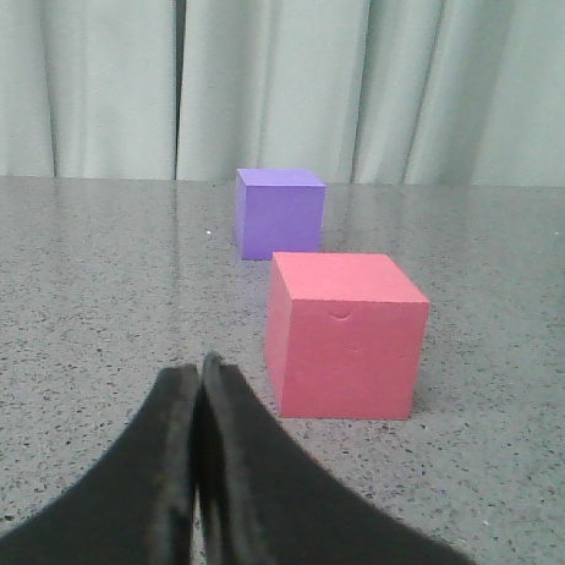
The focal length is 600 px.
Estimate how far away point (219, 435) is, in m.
0.09
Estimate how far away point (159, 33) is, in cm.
65.7
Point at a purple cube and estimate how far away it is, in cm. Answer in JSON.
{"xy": [279, 202], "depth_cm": 44.9}
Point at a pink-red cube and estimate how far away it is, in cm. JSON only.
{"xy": [347, 314], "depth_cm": 25.5}
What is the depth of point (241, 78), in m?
0.69
